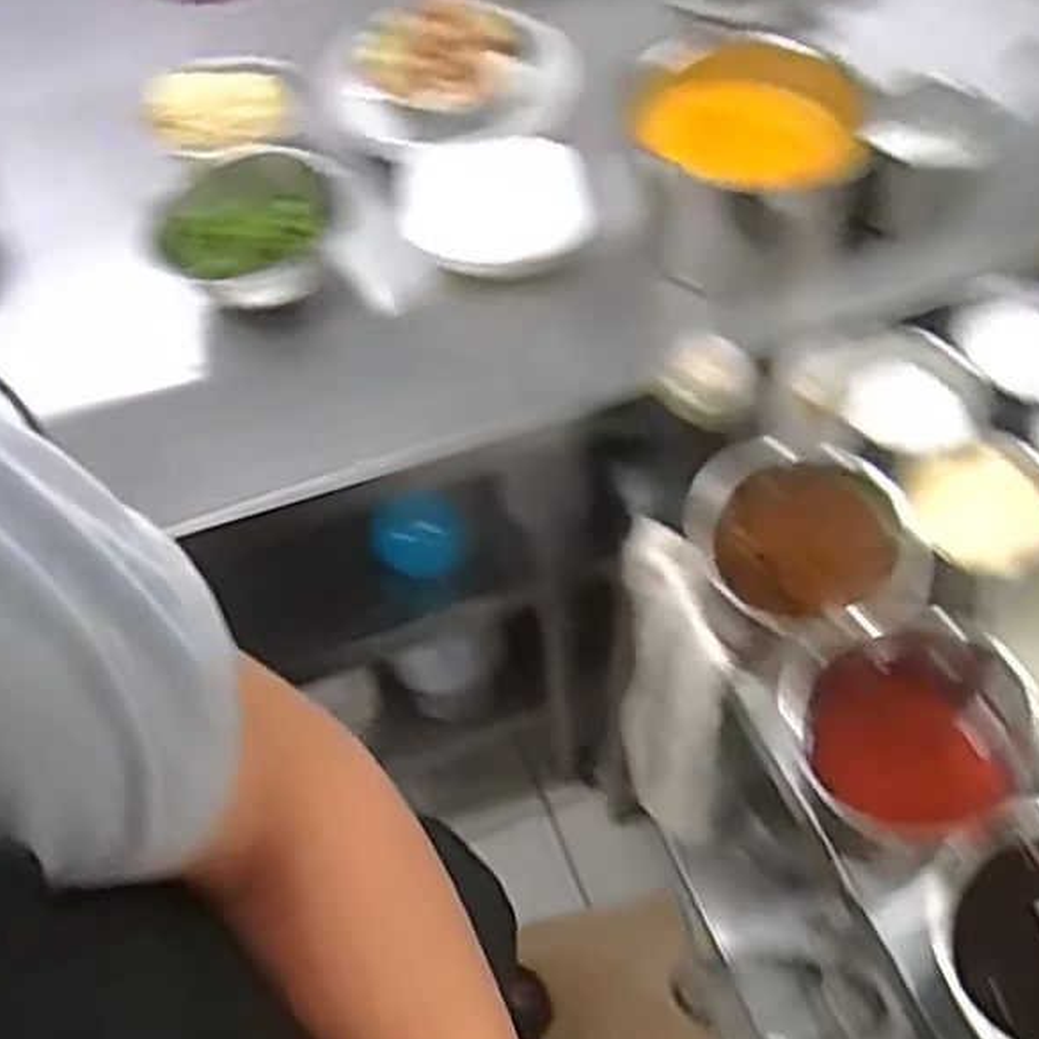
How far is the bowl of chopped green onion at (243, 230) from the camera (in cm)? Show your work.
Edges: (148, 228), (335, 226)
Physical span ≈ 16.8 cm
Apparent span = √((335 - 148)² + (228 - 226)²) = 187 px
Focal length ≈ 1110 px
Distance from the camera = focal length × physical span / apparent span = 1110 × 16.8 / 187 = 99.7 cm
